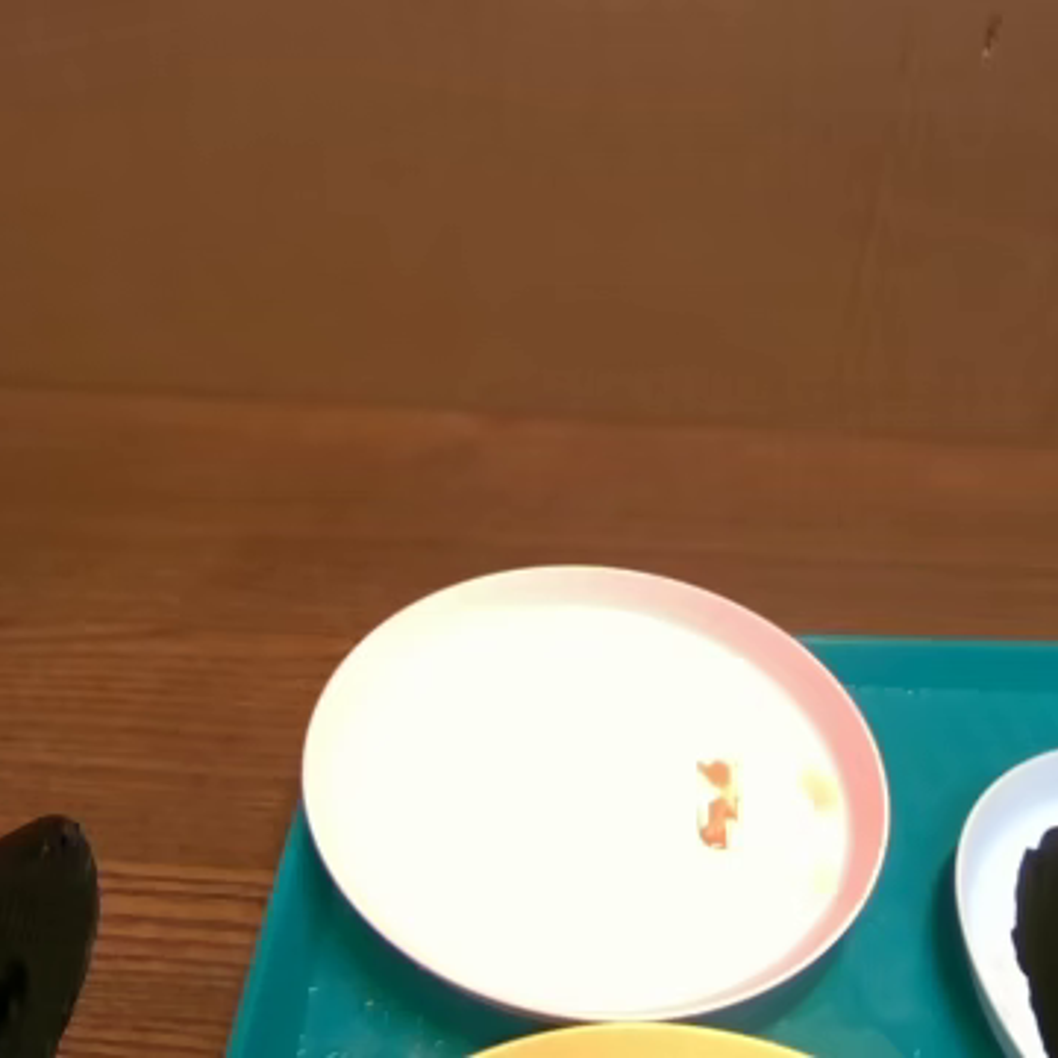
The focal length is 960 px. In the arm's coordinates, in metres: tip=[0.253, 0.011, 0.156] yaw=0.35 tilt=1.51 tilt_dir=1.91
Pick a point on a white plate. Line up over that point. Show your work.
White plate: pixel (533, 706)
Spot straight below the gripper: below the picture
Error right in the picture ≈ 0.002 m
Error up in the picture ≈ 0.208 m
Picture right, in the arm's axes = (cos(yaw), sin(yaw)) = (cos(0.35), sin(0.35)) = (0.939, 0.343)
Picture up, in the arm's axes = (-sin(yaw), cos(yaw)) = (-0.343, 0.939)
Move = error right × picture right + error up × picture up = 0.002 × (0.939, 0.343) + 0.208 × (-0.343, 0.939) = (-0.069, 0.196) m
Target = tip + move = (0.253, 0.011) + (-0.069, 0.196) = (0.184, 0.207) m
Length of the move = √((-0.069)² + 0.196²) = 0.208 m
Lined up before moving (within 0.02 m)? 0.208 ≥ 0.02, so no
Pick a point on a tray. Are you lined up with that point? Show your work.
Tray: pixel (971, 703)
Spot straight below the gripper: below the picture
Error right in the picture ≈ 0.179 m
Error up in the picture ≈ 0.235 m
Picture right, in the arm's axes = (cos(yaw), sin(yaw)) = (cos(0.35), sin(0.35)) = (0.939, 0.343)
Picture up, in the arm's axes = (-sin(yaw), cos(yaw)) = (-0.343, 0.939)
Move = error right × picture right + error up × picture up = 0.179 × (0.939, 0.343) + 0.235 × (-0.343, 0.939) = (0.087, 0.282) m
Target = tip + move = (0.253, 0.011) + (0.087, 0.282) = (0.340, 0.293) m
Length of the move = √(0.087² + 0.282²) = 0.295 m
Lined up (within 0.02 m)? 0.295 ≥ 0.02, so no
